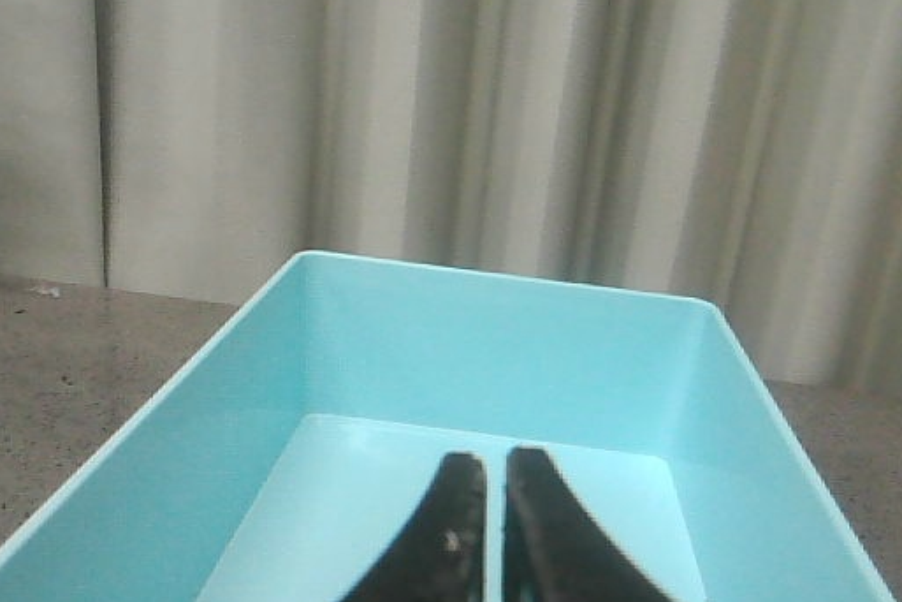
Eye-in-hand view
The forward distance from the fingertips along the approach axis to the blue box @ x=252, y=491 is 27.6 centimeters.
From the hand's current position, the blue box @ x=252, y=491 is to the left.
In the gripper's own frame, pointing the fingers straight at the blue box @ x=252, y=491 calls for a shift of 11.5 centimeters left and 16.4 centimeters down.
